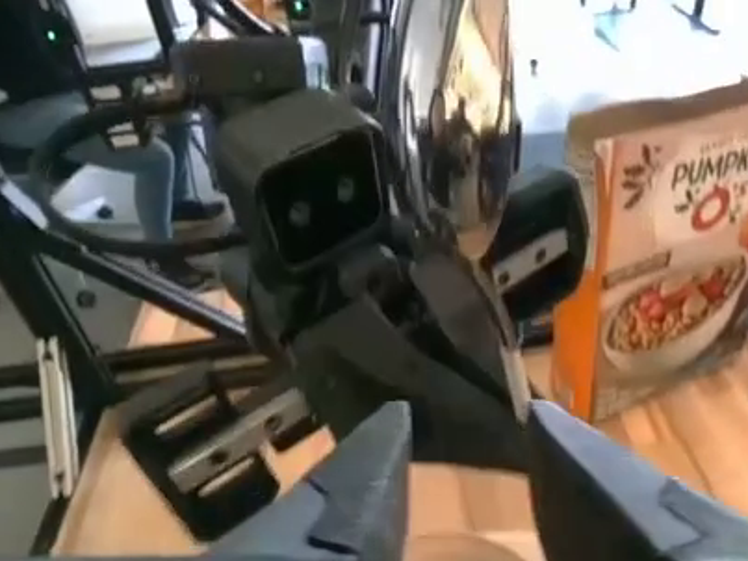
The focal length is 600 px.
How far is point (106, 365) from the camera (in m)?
0.657
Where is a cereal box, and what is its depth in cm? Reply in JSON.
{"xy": [683, 164], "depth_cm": 48.3}
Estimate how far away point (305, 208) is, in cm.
19.6
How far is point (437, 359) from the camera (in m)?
0.198
